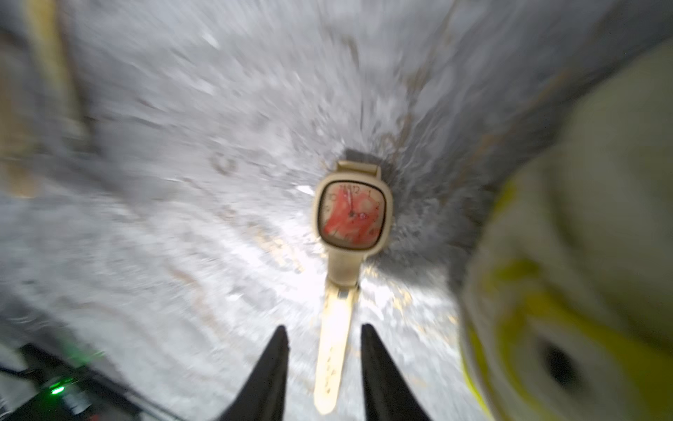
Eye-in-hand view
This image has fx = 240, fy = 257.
Considering only the image's vertical axis, the way the yellow-and-white cloth at (566, 299) lies from the tan watch at (353, 198) is down.
the depth move for the tan watch at (353, 198) to reach the yellow-and-white cloth at (566, 299), relative to the camera, is closer
The horizontal direction the yellow-and-white cloth at (566, 299) must move in the image to reach the tan watch at (353, 198) is left.
